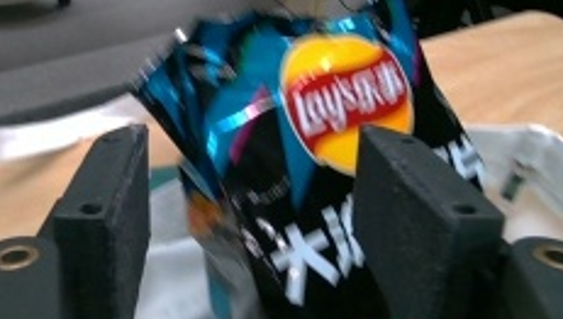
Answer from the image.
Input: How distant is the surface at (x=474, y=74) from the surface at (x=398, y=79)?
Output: 337 mm
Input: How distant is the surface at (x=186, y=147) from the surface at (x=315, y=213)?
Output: 48 mm
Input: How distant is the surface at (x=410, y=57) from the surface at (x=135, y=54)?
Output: 1466 mm
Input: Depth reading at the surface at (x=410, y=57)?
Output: 222 mm
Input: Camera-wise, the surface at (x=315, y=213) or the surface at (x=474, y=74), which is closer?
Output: the surface at (x=315, y=213)
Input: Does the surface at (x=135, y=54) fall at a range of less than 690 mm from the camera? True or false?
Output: false
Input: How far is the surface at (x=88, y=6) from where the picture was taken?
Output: 1747 mm
